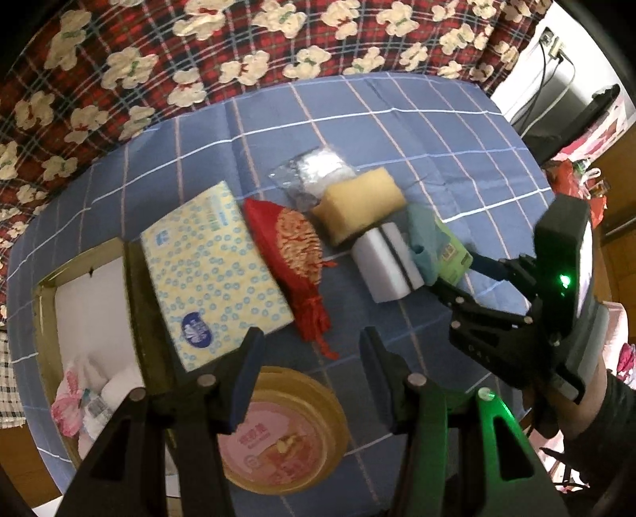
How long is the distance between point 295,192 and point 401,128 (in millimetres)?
188

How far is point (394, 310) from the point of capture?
21.8cm

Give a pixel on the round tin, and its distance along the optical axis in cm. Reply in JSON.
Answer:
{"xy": [278, 434], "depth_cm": 14.2}

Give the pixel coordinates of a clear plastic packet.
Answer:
(314, 171)

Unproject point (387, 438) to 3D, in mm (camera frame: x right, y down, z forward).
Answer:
(74, 161, 186)

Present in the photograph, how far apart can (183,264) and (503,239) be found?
36.0 centimetres

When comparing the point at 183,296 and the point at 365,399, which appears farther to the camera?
the point at 365,399

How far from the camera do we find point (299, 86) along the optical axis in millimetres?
293

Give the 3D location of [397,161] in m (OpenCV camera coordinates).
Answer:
(0.106, -0.134, 0.261)

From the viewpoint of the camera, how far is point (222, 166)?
250 millimetres

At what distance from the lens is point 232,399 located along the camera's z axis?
0.226ft

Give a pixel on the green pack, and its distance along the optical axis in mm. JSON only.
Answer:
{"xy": [451, 251], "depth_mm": 203}

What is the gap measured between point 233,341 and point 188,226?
0.315ft

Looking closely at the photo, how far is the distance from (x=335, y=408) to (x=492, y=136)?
481mm

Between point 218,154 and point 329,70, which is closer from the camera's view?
point 218,154

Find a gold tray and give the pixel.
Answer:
(44, 286)

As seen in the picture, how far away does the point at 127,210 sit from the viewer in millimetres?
234

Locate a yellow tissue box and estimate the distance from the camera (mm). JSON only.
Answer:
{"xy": [211, 271], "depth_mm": 165}

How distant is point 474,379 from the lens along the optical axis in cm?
20.1

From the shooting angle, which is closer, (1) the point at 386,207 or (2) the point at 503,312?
(2) the point at 503,312

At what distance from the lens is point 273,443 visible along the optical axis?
0.140 meters

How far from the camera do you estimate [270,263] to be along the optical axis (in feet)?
0.568
